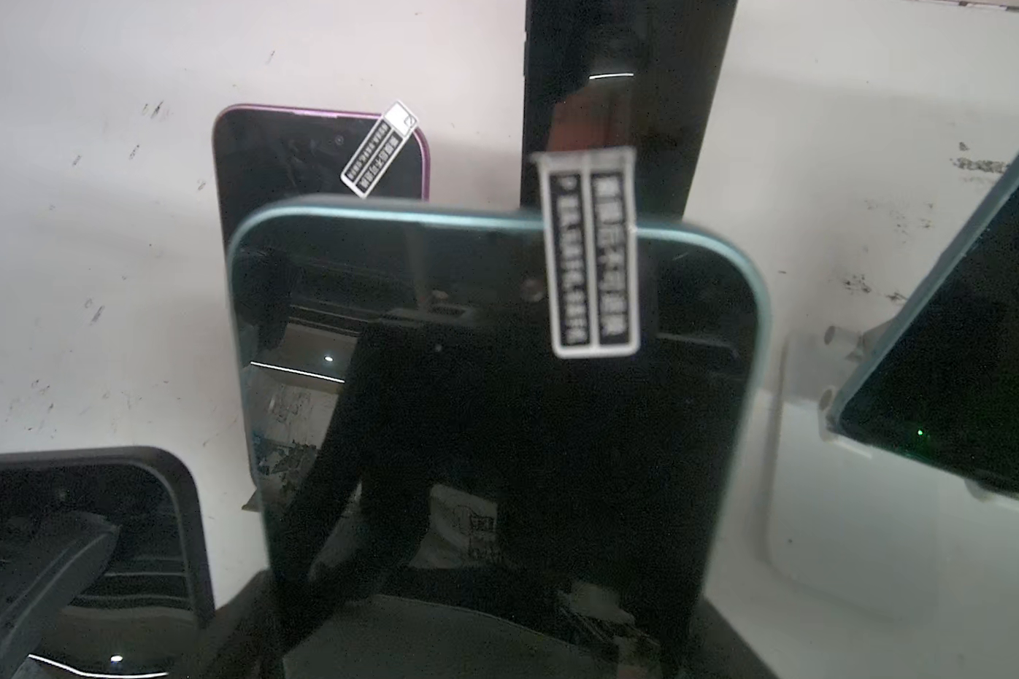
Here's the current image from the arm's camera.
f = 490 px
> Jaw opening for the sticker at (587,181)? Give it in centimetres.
I'd estimate 1.1 centimetres.
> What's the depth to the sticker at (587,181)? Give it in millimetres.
Approximately 58 millimetres.
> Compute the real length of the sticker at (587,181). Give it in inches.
It comes to about 0.9 inches.
